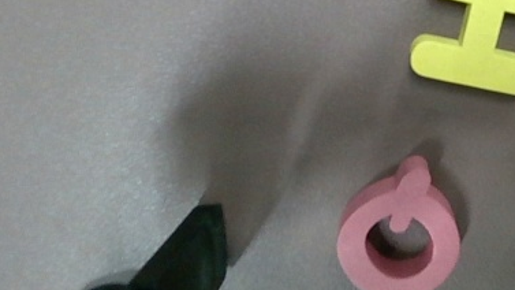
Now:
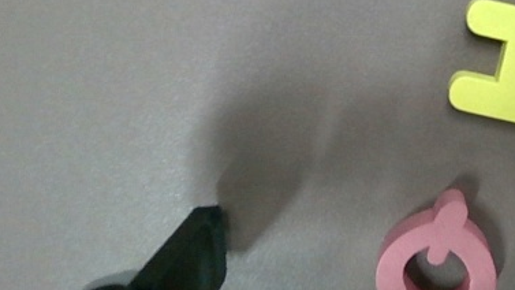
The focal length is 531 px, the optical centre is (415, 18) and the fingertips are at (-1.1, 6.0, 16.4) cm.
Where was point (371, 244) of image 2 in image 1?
[332, 213]
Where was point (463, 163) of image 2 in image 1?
[427, 129]
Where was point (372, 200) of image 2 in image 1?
[333, 170]
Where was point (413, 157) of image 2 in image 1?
[375, 125]
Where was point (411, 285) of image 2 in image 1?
[374, 252]
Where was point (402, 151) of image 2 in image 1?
[363, 118]
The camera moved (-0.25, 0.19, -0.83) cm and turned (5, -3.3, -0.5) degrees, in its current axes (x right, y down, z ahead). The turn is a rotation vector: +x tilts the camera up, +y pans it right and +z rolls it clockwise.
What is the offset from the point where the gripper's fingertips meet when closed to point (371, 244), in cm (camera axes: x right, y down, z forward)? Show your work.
In image 1: (332, 213)
Lens distortion: small
Without the rotation = (332, 213) rotated by (-5, 3.3, 0.5) degrees = (359, 265)
Shift in y = 265 - 244 = 21 px
Pixels from centre = 265 - 18 = 247 px
Depth = (focal length * move down - pixels from centre * move ahead) / shift = (531 * 0.19 - 247 * (-0.83)) / 21 = (100.89 - (-205.01)) / 21 = 305.9 / 21 = 14.6 cm
Right of the camera = (x - centre x) * depth / focal length = (371 - 415) * 14.6 / 531 = -1.2 cm
Down from the camera = (y - centre y) * depth / focal length = (244 - 18) * 14.6 / 531 = 6.2 cm
Offset = (right, down, depth) - fingertips = (-1.2, 6.2, 14.6) - (-1.1, 6.0, 16.4) = (-0.1, 0.2, -1.8) cm
Would the fingertips close on that exact spot? yes
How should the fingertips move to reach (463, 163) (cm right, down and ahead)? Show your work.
In image 1: (427, 129)
Lens distortion: small
Without the rotation = (427, 129) rotated by (-5, 3.3, 0.5) degrees = (457, 179)
Shift in y = 179 - 163 = 16 px
Pixels from centre = 179 - 18 = 161 px
Depth = (focal length * move down - pixels from centre * move ahead) / shift = (531 * 0.19 - 161 * (-0.83)) / 16 = (100.89 - (-133.63)) / 16 = 234.52 / 16 = 14.7 cm
Right of the camera = (x - centre x) * depth / focal length = (463 - 415) * 14.7 / 531 = 1.3 cm
Down from the camera = (y - centre y) * depth / focal length = (163 - 18) * 14.7 / 531 = 4.0 cm
Offset = (right, down, depth) - fingertips = (1.3, 4.0, 14.7) - (-1.1, 6.0, 16.4) = (2.4, -2.0, -1.7) cm
Would the fingertips close on that exact spot? no
